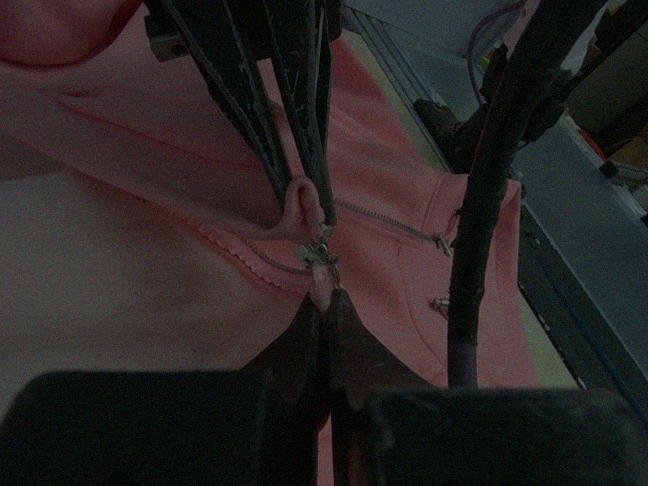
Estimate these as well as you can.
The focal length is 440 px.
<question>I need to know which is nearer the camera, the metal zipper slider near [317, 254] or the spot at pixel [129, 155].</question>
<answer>metal zipper slider near [317, 254]</answer>
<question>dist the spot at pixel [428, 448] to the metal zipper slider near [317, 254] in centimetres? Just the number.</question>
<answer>11.6</answer>
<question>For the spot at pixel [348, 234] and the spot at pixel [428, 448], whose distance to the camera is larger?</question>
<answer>spot at pixel [348, 234]</answer>
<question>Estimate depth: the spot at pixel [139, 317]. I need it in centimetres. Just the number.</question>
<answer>18.5</answer>
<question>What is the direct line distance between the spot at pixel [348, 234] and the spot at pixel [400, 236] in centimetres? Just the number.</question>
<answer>4.8</answer>
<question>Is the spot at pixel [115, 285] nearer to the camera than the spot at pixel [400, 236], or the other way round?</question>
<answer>spot at pixel [115, 285]</answer>
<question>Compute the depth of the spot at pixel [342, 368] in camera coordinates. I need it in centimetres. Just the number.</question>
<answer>8.3</answer>
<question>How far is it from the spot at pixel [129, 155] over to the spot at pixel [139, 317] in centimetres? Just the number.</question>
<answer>7.3</answer>
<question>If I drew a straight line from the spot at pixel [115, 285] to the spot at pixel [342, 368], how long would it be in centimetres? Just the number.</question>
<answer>13.6</answer>
